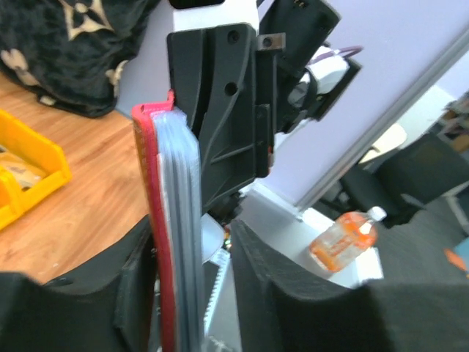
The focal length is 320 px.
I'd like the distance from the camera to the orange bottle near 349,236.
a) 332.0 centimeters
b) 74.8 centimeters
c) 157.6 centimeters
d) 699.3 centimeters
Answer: b
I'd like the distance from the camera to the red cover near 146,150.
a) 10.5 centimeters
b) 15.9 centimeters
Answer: a
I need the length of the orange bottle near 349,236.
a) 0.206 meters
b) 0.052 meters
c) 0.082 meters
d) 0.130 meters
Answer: a
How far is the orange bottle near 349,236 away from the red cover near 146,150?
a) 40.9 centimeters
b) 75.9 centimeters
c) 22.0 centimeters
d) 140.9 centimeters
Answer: b
